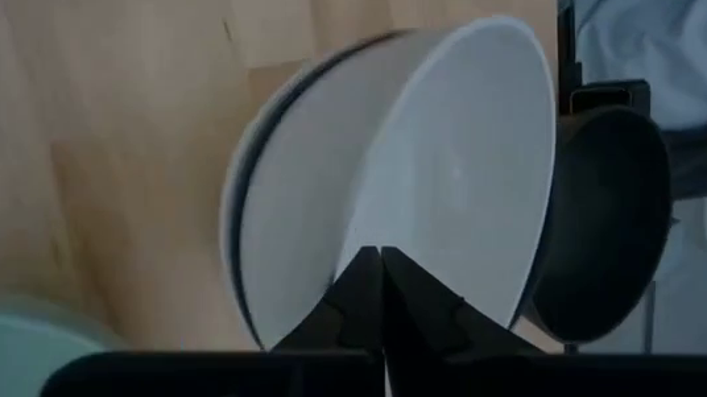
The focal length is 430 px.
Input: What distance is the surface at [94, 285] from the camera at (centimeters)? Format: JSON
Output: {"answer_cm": 20.2}
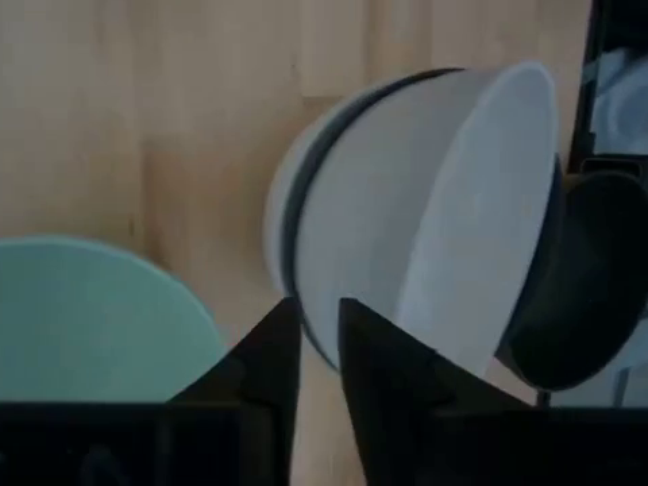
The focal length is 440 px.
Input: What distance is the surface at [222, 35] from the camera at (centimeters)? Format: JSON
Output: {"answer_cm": 23.2}
